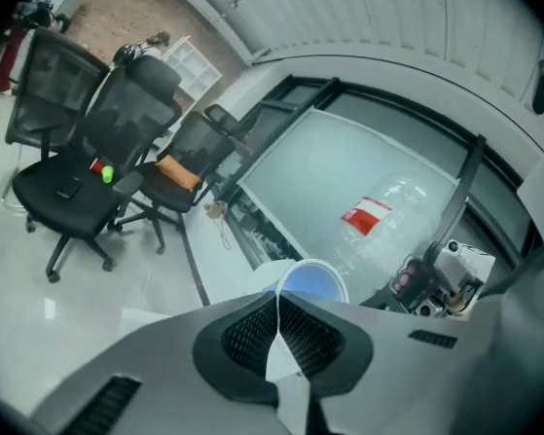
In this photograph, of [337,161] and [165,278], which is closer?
[165,278]

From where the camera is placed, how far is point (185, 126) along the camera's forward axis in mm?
1050

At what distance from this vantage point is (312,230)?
1.12 m

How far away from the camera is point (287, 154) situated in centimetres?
146.6

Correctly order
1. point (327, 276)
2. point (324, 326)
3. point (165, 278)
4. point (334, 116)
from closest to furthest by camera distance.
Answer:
point (324, 326)
point (327, 276)
point (165, 278)
point (334, 116)

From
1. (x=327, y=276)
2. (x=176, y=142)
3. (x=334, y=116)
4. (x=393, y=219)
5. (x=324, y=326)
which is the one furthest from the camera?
(x=334, y=116)

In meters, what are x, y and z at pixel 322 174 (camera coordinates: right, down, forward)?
(0.435, -0.372, 1.202)

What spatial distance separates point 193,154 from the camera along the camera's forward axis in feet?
3.82

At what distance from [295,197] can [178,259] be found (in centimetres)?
116.1

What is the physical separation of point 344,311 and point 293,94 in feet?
8.70

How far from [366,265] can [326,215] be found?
0.79 m

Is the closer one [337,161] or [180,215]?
[337,161]

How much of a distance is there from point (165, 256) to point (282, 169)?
132.7cm

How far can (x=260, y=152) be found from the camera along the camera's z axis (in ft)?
5.16

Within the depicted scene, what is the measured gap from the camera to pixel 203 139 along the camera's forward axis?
1164mm

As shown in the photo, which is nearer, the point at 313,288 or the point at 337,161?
the point at 313,288

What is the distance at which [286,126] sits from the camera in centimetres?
149.5

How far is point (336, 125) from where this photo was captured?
1.27m

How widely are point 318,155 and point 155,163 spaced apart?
1.43 metres

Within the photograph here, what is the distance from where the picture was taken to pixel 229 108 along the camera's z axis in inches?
70.06

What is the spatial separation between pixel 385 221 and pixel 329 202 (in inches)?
32.21

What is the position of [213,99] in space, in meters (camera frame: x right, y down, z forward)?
(-1.077, -2.186, 2.199)

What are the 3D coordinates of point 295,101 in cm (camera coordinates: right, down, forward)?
(32.8, -165.9, 177.6)
